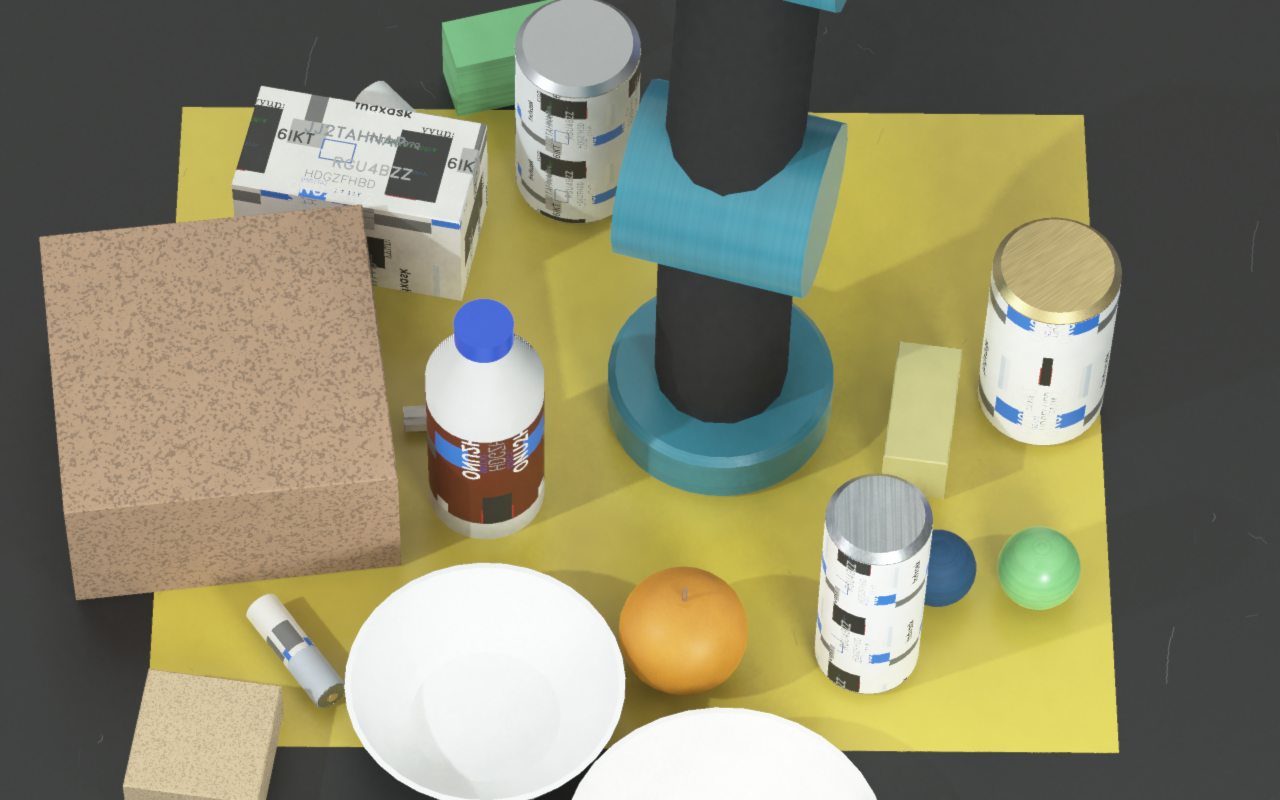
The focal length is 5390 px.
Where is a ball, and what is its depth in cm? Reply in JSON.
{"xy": [948, 569], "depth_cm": 274.4}
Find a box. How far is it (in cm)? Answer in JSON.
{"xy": [379, 171], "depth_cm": 283.1}
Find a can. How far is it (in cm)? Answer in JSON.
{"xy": [1048, 331], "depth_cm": 273.6}
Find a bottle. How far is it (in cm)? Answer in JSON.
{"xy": [485, 425], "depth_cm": 270.3}
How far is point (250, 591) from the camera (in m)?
2.773
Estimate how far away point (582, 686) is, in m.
2.729
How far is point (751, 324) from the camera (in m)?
2.721
